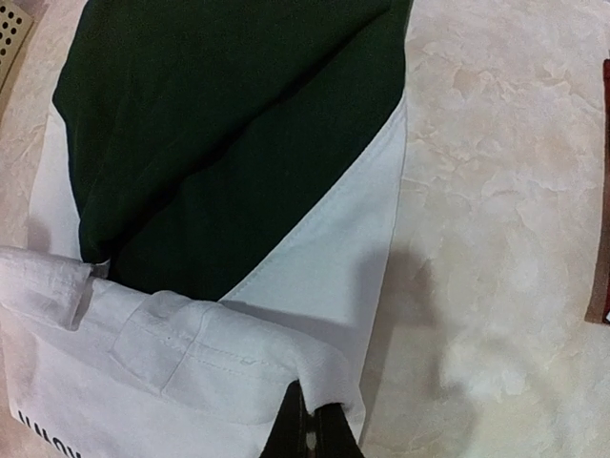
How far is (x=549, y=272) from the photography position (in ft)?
0.478

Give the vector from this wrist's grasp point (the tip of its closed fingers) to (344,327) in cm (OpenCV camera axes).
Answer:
(1.7, -0.6, 5.5)

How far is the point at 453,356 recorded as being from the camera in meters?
0.151

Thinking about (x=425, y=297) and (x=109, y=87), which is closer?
(x=425, y=297)

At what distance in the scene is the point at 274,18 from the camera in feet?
0.541

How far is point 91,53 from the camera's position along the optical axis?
0.184m

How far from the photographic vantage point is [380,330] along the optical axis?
159 millimetres

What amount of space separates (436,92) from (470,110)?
0.074 feet

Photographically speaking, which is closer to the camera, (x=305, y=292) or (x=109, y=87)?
(x=305, y=292)

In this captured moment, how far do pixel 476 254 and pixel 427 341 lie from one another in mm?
52

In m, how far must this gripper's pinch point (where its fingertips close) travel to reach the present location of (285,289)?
0.067

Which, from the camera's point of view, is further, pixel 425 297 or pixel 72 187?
pixel 72 187

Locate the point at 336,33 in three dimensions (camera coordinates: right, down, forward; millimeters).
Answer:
(16, -105, 154)

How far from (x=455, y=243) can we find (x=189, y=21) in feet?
0.729

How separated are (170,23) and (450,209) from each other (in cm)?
22.5

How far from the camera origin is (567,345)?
0.139m

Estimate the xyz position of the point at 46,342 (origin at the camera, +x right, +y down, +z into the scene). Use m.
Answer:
(-0.182, 0.080, 0.167)

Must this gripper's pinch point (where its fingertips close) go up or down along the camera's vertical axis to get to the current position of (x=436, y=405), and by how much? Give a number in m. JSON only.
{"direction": "down", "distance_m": 0.044}

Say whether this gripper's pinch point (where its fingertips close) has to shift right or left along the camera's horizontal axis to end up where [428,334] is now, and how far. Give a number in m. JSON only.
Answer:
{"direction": "right", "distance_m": 0.062}

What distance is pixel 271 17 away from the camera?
0.166 metres

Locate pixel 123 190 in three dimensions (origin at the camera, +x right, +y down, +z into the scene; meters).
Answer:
(-0.105, -0.021, 0.166)

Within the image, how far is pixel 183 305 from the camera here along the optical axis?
0.504 ft

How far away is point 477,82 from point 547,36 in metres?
0.081

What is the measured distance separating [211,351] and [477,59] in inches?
8.80

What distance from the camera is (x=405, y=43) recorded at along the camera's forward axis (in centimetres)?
17.1
